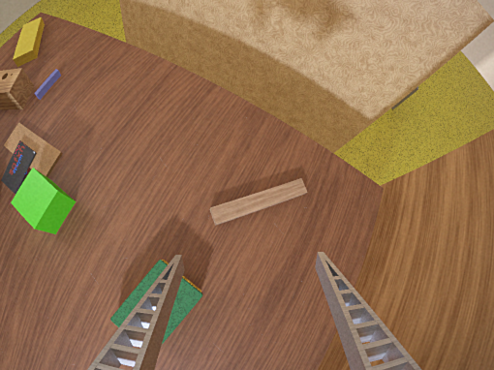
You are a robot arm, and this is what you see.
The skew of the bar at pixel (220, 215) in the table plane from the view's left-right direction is 21 degrees.
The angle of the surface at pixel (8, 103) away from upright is 0 degrees.
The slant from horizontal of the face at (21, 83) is 90 degrees.
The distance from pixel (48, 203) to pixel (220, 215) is 0.223 m.
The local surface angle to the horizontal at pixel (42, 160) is 0 degrees.
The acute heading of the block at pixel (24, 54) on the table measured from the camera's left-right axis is 68 degrees.
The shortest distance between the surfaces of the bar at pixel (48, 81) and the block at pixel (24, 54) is 0.100 m.
